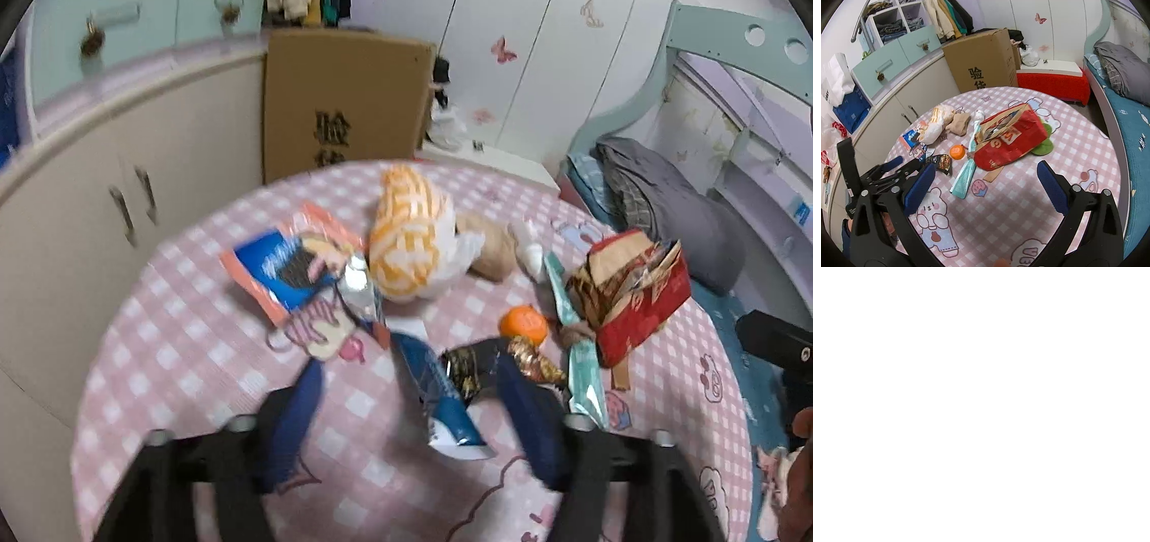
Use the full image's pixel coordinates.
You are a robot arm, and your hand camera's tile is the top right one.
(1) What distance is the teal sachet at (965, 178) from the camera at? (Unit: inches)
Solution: 7.9 in.
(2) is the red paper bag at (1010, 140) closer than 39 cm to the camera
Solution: Yes.
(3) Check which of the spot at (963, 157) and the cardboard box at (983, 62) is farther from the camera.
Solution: The cardboard box at (983, 62).
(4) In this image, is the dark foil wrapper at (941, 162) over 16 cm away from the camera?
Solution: Yes.
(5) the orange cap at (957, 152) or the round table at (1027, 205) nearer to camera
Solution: The round table.
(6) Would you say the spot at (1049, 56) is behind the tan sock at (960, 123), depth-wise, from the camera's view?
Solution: Yes.
